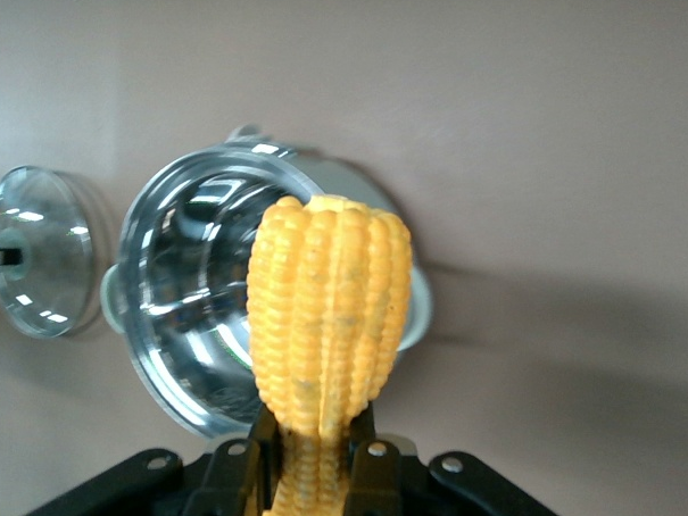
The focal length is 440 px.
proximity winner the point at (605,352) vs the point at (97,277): the point at (605,352)
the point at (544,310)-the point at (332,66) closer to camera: the point at (544,310)
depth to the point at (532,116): 0.359 m
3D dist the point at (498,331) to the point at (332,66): 0.295 m
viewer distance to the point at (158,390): 0.401 m
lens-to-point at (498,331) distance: 0.389 m
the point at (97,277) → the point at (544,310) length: 0.558 m
